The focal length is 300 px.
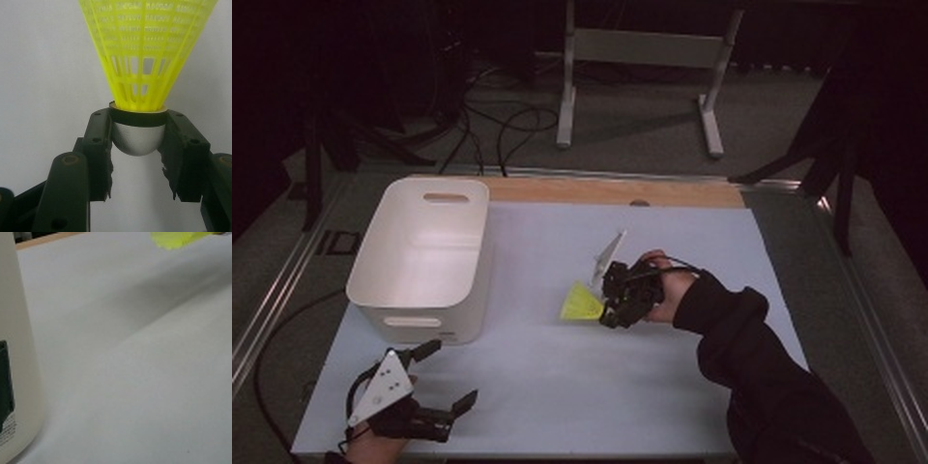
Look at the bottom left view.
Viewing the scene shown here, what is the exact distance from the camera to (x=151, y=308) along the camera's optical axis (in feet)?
1.04

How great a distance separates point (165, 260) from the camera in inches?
16.89

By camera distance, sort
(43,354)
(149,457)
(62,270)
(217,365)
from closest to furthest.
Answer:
(149,457), (217,365), (43,354), (62,270)

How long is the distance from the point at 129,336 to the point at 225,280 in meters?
0.17

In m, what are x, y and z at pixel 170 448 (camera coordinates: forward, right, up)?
(0.181, 0.033, -0.061)

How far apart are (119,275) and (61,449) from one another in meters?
0.26

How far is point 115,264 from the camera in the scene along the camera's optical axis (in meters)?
0.42

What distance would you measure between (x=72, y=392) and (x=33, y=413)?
48 millimetres

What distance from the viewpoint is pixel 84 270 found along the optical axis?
0.41 m

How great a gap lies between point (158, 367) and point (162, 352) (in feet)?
0.07

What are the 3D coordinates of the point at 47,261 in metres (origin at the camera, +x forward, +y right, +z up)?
(0.434, -0.098, 0.124)

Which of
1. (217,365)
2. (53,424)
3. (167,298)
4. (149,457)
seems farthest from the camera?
(167,298)

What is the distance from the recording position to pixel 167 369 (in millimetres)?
239

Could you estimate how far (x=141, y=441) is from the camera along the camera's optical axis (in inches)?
7.32

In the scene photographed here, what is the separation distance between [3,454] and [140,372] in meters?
0.11

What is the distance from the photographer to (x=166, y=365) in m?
0.24

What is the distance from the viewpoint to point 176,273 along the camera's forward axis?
1.277 feet

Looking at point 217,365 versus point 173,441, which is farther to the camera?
point 217,365

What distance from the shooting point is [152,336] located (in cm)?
27.7

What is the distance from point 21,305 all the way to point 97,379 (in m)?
0.10

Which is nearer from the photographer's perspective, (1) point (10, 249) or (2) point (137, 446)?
(1) point (10, 249)

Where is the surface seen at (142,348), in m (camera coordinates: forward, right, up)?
(0.262, 0.024, -0.001)

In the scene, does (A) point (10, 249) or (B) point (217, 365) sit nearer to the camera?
(A) point (10, 249)
